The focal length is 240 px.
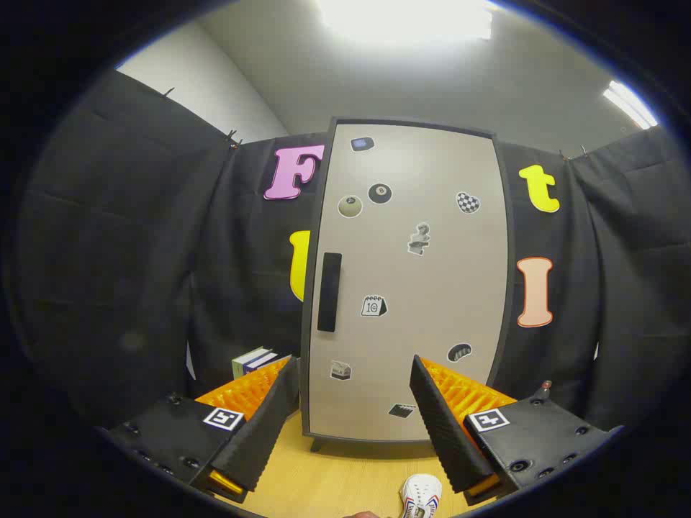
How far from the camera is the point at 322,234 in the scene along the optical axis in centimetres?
39.8

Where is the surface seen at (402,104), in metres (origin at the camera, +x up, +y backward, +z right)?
(1.674, -1.713, 0.489)

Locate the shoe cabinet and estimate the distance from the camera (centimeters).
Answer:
(410,281), 36.9 centimeters

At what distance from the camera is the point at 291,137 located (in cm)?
98.8

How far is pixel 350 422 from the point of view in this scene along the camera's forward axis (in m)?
0.369

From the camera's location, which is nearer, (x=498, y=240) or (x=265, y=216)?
(x=498, y=240)

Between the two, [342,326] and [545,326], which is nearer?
[342,326]

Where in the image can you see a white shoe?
[420, 495]

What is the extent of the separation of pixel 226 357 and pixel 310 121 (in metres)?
2.626

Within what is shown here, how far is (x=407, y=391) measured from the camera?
1.168 ft

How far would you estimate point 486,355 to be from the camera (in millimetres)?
333

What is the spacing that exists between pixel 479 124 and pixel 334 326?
2.402m

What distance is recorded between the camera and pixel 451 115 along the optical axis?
1.653 metres

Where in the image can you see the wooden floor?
(340, 475)

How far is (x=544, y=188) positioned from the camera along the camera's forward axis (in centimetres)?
62.3

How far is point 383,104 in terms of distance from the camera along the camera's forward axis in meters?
1.775

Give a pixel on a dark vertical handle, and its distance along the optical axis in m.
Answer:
(330, 291), 0.376 m

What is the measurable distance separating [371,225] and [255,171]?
2.803 feet

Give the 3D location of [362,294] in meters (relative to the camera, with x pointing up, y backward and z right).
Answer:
(-0.066, -0.379, 0.027)

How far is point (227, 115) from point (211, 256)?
1434mm

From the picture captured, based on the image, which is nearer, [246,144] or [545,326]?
[545,326]
